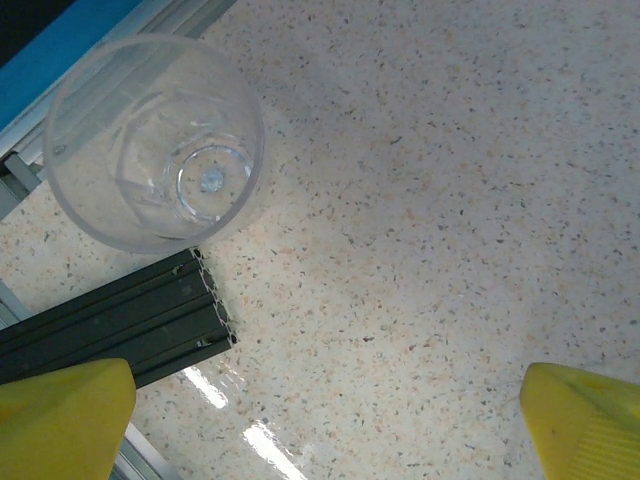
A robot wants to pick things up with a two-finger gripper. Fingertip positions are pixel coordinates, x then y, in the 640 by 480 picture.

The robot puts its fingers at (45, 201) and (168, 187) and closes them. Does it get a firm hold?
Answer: Yes

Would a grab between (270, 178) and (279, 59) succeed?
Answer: No

